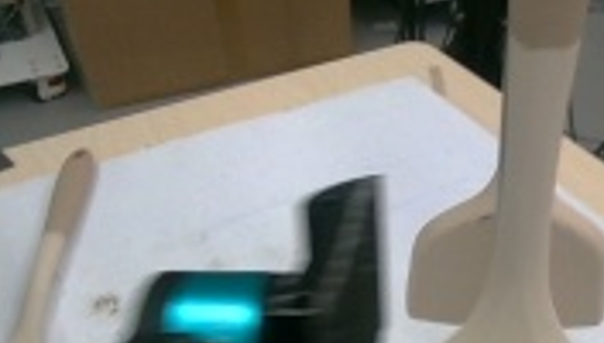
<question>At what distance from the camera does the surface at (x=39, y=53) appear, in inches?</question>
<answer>86.7</answer>
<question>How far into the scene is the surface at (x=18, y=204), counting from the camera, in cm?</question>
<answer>62.5</answer>
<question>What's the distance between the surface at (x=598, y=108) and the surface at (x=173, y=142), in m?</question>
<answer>1.552</answer>
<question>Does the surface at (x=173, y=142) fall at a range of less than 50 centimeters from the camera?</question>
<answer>No</answer>
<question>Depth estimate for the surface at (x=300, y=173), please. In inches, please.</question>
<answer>24.4</answer>
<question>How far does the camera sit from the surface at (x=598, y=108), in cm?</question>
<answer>192.5</answer>
